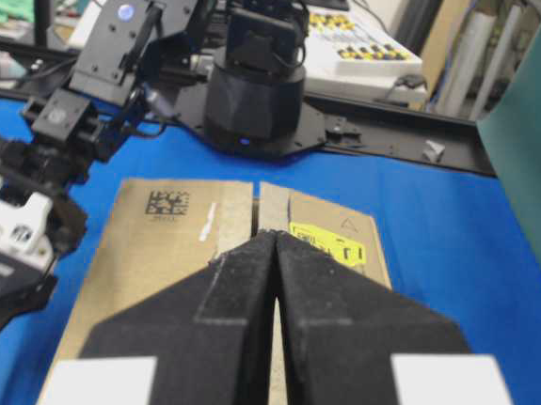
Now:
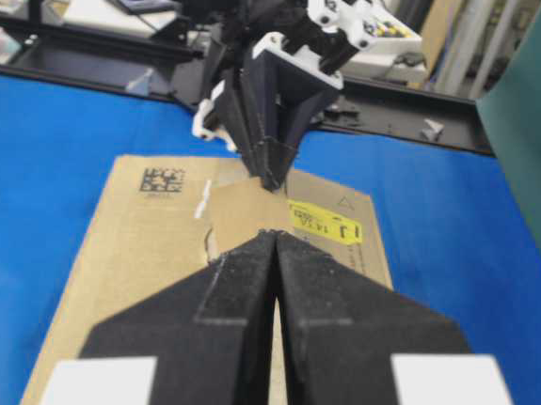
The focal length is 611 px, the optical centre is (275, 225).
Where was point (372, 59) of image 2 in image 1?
[372, 82]
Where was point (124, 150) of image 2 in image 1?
[129, 174]
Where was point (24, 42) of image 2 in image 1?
[31, 67]
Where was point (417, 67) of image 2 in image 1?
[417, 89]
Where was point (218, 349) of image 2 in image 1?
on the gripper
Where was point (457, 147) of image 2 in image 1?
[459, 168]
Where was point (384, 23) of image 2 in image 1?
[384, 46]
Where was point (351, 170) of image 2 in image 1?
[353, 192]
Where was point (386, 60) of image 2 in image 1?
[386, 82]
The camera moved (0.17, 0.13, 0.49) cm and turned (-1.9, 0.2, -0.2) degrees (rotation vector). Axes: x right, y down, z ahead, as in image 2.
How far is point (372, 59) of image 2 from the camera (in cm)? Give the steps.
Match in image 1: (372, 82)
Lens distortion: small
Without the rotation = (372, 82) rotated by (1.9, -0.2, 0.2) degrees = (371, 61)
Disparity in y = 61 - 59 = 2 px, too small to triangulate
Depth by eye ≈ 113.3 cm
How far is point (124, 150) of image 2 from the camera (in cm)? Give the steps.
Match in image 1: (129, 174)
Lens distortion: small
Without the rotation = (129, 174) rotated by (1.9, -0.2, 0.2) degrees = (126, 153)
Disparity in y = 153 - 150 = 3 px, too small to triangulate
Depth by eye ≈ 68.7 cm
